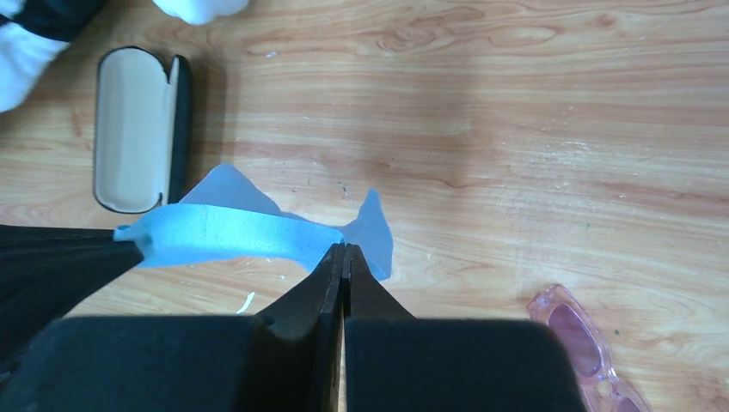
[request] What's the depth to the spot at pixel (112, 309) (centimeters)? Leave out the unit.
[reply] 43.9
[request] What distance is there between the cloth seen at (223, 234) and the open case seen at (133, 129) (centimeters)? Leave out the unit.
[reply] 29.0
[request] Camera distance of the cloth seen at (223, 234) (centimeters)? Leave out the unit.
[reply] 15.8
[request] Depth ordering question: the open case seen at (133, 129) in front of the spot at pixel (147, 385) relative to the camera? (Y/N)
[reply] N.
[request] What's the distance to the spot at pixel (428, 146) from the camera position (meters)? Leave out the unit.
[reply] 0.296
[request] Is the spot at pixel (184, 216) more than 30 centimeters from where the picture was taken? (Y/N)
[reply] N.
